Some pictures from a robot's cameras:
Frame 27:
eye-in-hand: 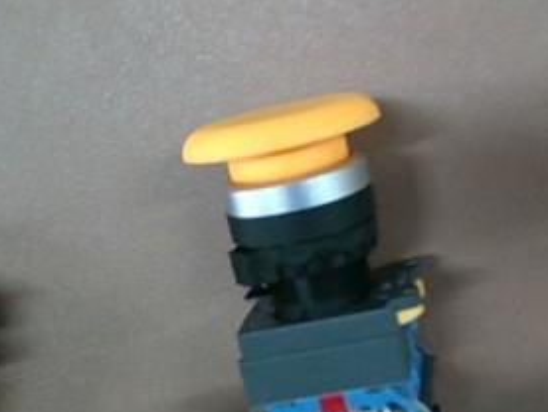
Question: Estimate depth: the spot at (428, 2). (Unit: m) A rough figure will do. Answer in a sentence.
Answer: It's about 0.16 metres away.

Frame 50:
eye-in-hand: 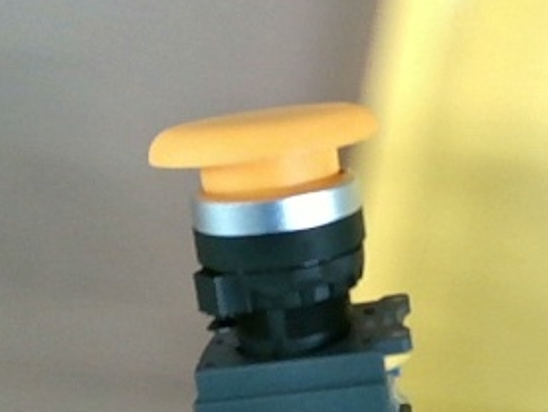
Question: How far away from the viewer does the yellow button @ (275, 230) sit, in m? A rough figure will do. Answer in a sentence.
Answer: The depth is 0.13 metres.

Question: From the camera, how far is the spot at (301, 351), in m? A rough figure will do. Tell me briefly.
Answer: About 0.13 metres from the camera.

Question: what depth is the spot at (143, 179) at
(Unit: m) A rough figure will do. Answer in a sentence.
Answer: I'd say 0.28 metres.

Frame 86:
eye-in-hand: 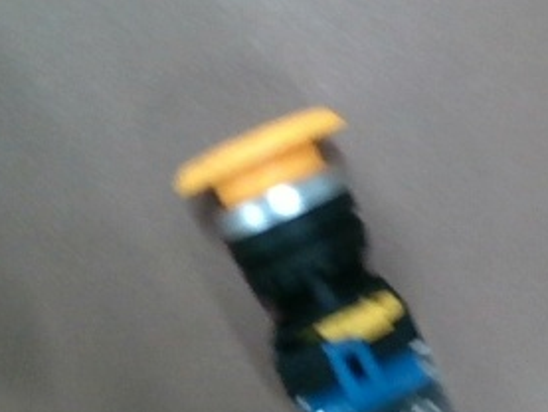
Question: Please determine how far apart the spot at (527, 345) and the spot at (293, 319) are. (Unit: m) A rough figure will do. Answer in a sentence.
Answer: It's about 0.06 metres.

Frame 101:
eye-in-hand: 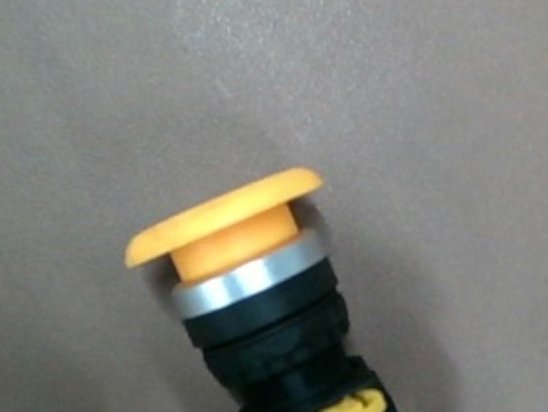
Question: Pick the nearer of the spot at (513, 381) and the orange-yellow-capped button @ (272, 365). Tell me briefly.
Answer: the orange-yellow-capped button @ (272, 365)

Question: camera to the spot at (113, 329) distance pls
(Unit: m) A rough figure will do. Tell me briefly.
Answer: Estimated at 0.16 metres.

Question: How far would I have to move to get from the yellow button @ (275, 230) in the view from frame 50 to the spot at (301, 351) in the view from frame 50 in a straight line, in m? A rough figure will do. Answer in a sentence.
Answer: That's roughly 0.02 metres.

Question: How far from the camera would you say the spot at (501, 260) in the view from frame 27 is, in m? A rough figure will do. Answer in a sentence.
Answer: The spot at (501, 260) in the view from frame 27 sits about 0.16 metres away.

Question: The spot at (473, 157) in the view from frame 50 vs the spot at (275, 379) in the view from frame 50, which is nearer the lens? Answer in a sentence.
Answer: The spot at (275, 379) in the view from frame 50 is closer to the camera.

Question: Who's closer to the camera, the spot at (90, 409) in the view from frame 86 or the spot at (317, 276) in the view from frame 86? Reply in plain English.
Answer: Should be the spot at (317, 276) in the view from frame 86.

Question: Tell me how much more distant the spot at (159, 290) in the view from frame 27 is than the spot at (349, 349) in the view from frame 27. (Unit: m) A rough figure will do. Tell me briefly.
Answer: Estimated 0.04 metres.

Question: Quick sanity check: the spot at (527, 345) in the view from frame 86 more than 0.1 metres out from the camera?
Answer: Yes.

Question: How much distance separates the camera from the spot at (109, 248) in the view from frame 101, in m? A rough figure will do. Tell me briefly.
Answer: Around 0.16 metres.

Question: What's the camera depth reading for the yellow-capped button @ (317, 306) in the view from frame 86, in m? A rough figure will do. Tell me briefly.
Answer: Roughly 0.16 metres from the viewpoint.

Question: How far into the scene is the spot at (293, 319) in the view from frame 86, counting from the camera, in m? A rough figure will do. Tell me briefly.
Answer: Roughly 0.16 metres.

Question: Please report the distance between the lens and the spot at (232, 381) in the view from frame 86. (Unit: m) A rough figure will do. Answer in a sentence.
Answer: The camera is 0.19 metres from the spot at (232, 381) in the view from frame 86.

